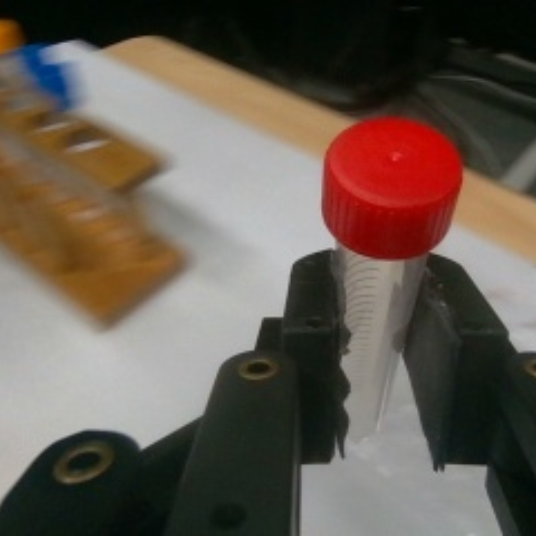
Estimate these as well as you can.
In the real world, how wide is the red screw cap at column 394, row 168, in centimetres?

1.6 centimetres

